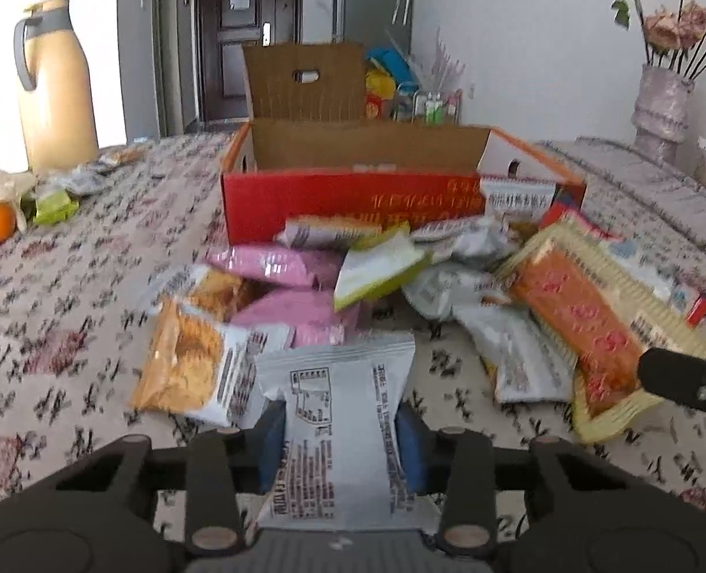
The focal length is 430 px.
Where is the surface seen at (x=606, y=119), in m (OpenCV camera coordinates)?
(0.729, -0.488, 1.023)

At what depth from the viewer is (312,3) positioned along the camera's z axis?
155.95 inches

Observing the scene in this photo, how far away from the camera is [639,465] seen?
0.18 meters

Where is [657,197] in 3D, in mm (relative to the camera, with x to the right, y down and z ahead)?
(494, -150, 563)

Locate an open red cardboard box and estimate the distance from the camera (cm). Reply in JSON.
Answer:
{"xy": [380, 198], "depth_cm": 33.8}

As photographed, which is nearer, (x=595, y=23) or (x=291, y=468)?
(x=291, y=468)

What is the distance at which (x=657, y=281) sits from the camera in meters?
0.24

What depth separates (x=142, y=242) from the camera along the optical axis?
0.37 metres

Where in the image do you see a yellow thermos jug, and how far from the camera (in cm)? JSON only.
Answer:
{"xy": [54, 94], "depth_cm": 51.8}

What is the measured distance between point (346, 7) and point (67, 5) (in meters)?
2.67

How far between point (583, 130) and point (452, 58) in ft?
4.09

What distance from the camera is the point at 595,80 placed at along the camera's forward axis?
102.8 centimetres

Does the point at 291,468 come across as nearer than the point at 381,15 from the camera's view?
Yes

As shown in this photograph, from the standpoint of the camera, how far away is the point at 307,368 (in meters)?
0.15

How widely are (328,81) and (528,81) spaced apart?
76.8 centimetres

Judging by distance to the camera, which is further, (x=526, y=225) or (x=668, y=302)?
(x=526, y=225)

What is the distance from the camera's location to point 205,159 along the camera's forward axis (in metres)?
0.60

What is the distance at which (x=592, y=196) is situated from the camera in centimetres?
54.9

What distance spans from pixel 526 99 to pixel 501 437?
62.38 inches

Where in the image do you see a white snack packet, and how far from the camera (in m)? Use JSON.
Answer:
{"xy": [340, 411], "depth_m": 0.137}
